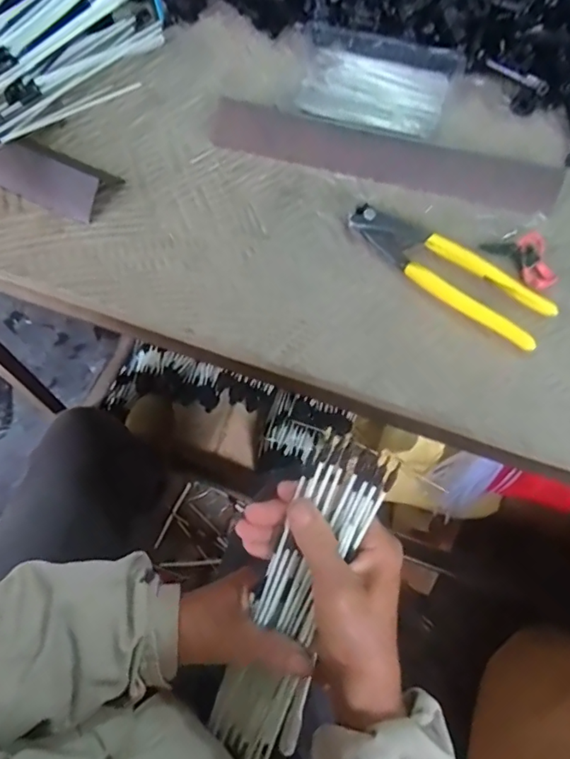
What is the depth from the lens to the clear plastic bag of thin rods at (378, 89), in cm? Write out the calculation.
Edges: (303, 30), (463, 64)
True span across the view ~ 14.4 cm
Span in pixels = sqrt((463 - 303)**2 + (64 - 30)**2) = 164 px
Focal length ~ 520 px
Depth = focal length * true span / span in pixels = 520 * 14.4 / 164 = 45.7 cm
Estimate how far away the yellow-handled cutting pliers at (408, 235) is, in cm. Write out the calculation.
Edges: (347, 219), (532, 336)
True span across the view ~ 16.2 cm
Span in pixels = sqrt((532 - 347)**2 + (336 - 219)**2) = 219 px
Depth = focal length * true span / span in pixels = 520 * 16.2 / 219 = 38.5 cm
